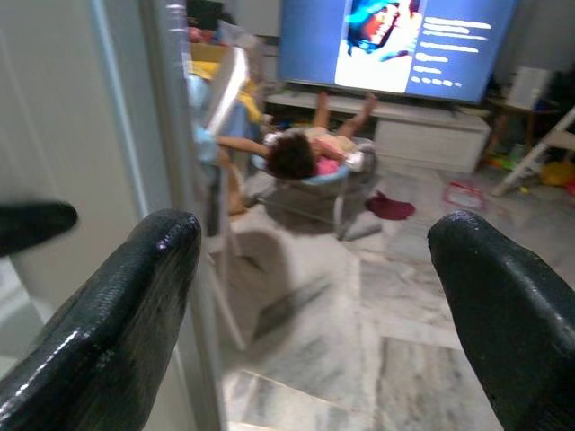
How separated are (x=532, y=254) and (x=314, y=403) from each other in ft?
3.014

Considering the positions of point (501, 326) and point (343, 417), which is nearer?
point (501, 326)

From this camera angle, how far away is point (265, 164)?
1283 millimetres

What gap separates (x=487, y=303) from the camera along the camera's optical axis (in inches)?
3.07

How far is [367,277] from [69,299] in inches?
48.55

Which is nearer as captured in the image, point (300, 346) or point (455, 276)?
point (455, 276)

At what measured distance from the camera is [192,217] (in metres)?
0.097

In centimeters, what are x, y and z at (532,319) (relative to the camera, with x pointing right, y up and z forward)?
(4.4, -1.9, 6.4)

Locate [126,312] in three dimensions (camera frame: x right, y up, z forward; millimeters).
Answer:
(-27, -17, 61)

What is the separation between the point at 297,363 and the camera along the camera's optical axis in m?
0.952

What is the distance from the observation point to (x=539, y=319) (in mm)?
63

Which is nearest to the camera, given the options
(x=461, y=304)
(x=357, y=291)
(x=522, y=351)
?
(x=522, y=351)

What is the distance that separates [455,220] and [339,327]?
102.1 centimetres

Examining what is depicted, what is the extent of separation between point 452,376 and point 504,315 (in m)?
1.047

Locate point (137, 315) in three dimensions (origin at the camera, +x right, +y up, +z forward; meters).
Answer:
(-0.026, -0.018, 0.063)

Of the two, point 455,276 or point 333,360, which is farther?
point 333,360

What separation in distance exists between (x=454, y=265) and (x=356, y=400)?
3.015ft

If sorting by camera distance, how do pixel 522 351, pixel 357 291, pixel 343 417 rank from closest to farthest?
pixel 522 351 < pixel 343 417 < pixel 357 291

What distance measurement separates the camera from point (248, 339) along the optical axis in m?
1.000

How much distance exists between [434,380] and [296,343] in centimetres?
36.8

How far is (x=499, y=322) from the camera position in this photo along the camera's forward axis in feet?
0.242

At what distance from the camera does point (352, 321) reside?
3.543ft

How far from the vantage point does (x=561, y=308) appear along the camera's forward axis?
0.061 metres
